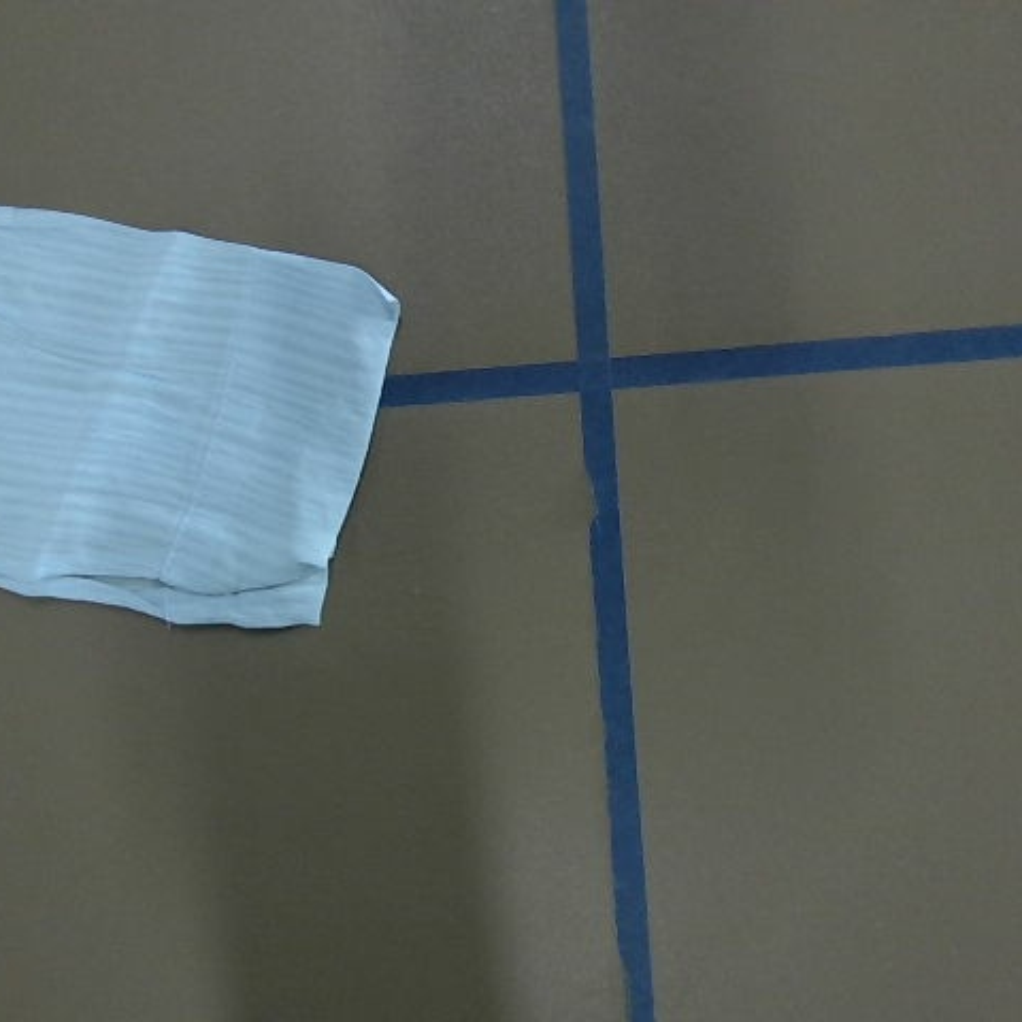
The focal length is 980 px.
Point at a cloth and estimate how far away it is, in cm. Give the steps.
Location: (69, 405)
Opposite edges: (35, 594), (104, 221)
Apparent size = sqrt((104 - 35)^2 + (594 - 221)^2) = 379 px
Real size ≈ 12.3 cm
Depth = focal length * real size / apparent size = 980 * 12.3 / 379 = 31.8 cm
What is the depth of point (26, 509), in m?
0.317
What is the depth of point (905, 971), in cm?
30.0
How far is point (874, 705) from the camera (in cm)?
30.2
